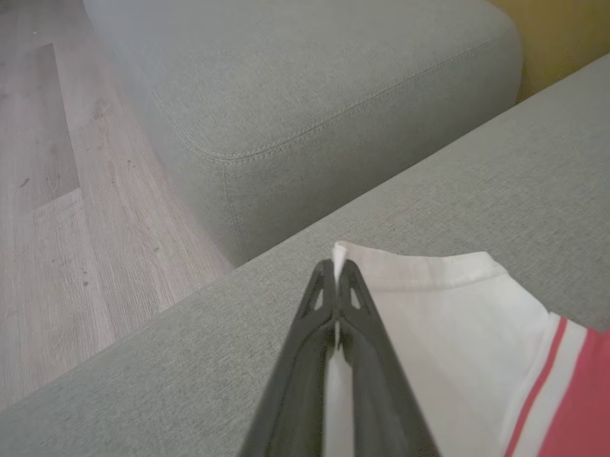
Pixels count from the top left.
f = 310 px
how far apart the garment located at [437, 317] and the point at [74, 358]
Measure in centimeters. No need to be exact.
70

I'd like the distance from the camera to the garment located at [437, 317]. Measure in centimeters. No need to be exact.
16

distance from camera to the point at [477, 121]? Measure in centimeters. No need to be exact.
47

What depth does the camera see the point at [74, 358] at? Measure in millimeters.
602

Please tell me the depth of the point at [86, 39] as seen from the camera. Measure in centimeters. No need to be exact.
154

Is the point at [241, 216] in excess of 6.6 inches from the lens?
Yep

